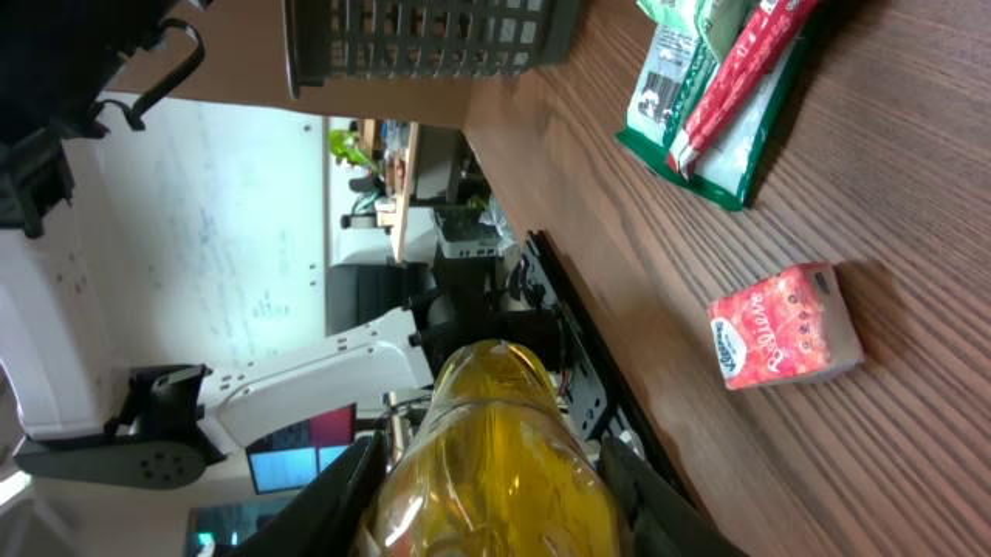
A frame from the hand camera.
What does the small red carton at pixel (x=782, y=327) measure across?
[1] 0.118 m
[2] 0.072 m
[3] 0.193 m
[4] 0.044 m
2
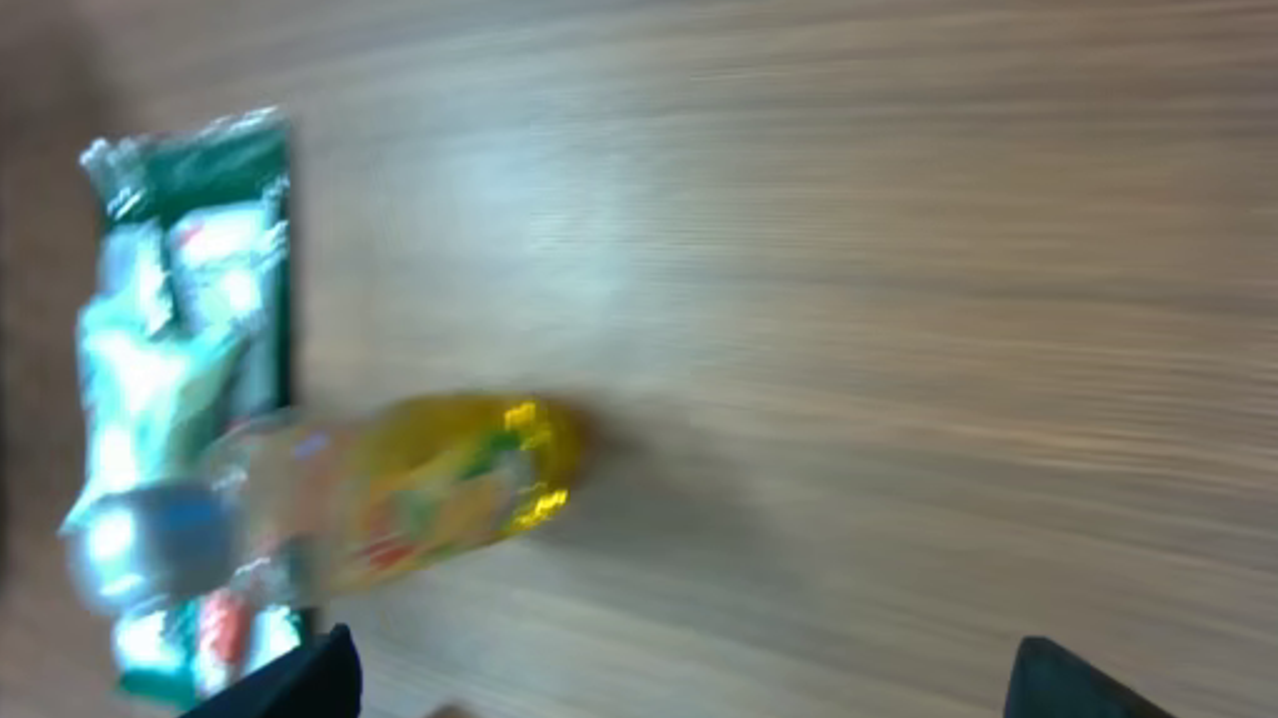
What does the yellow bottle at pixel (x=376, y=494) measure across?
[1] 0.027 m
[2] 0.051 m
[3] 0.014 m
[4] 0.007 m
2
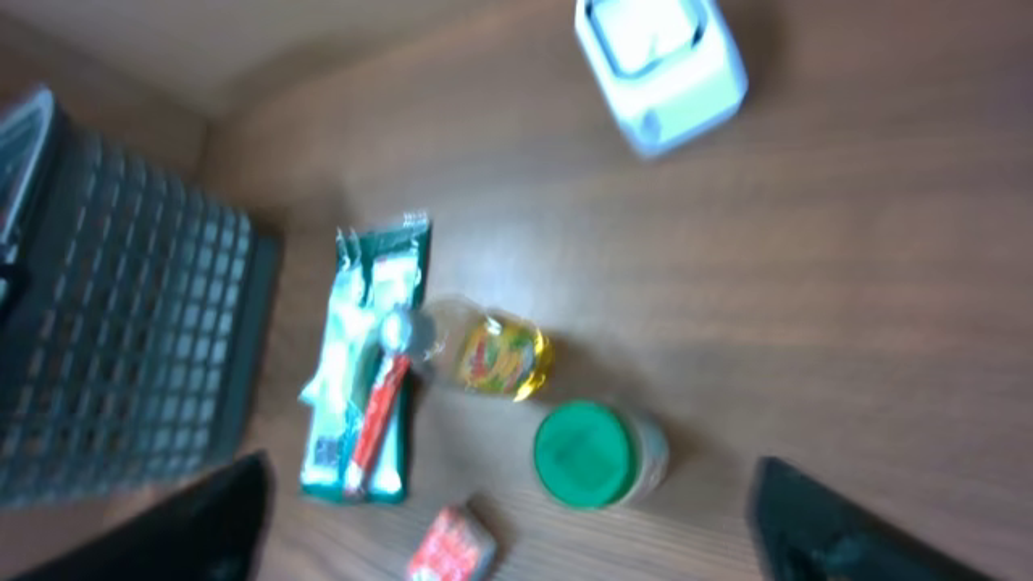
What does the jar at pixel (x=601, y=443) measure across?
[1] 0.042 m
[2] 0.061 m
2
